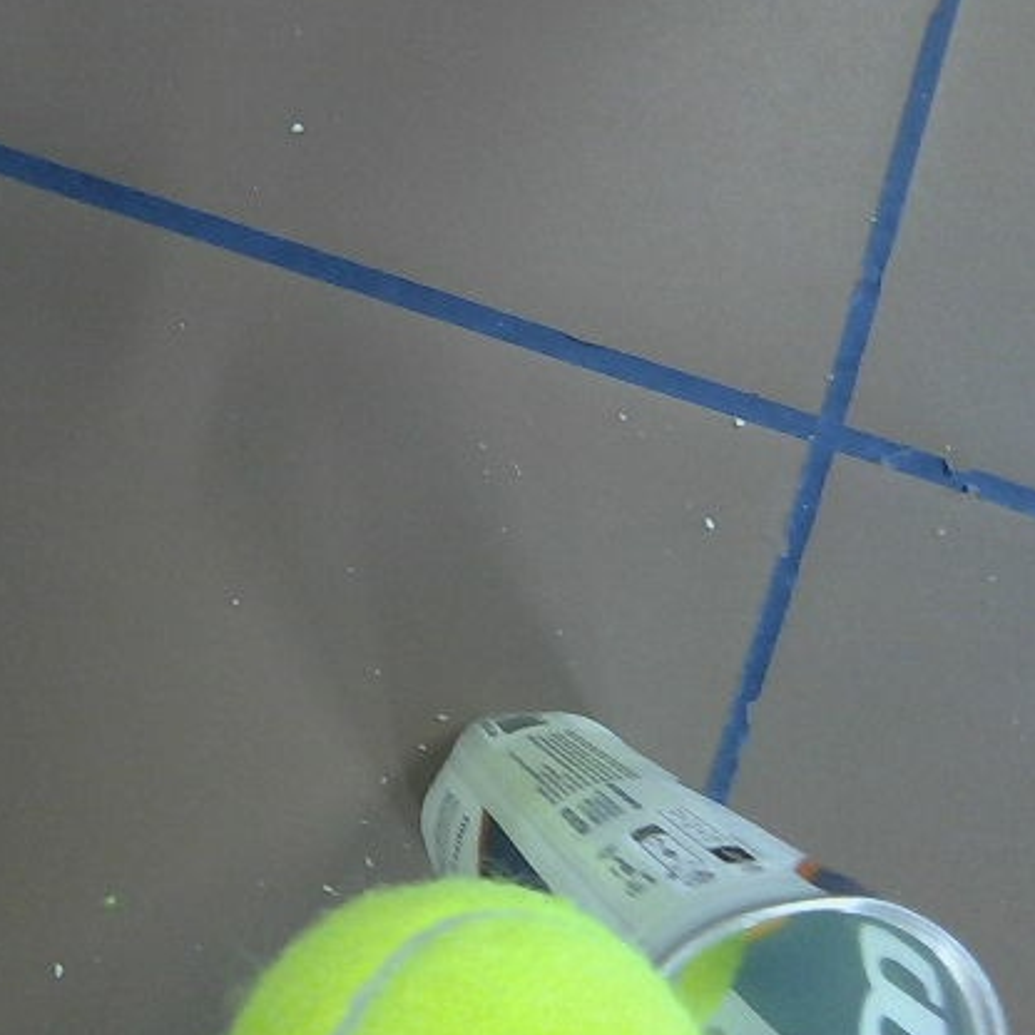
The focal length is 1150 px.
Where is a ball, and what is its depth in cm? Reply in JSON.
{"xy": [461, 1003], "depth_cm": 14.8}
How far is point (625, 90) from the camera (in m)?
0.41
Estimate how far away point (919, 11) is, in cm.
42.1
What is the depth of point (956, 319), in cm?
42.5
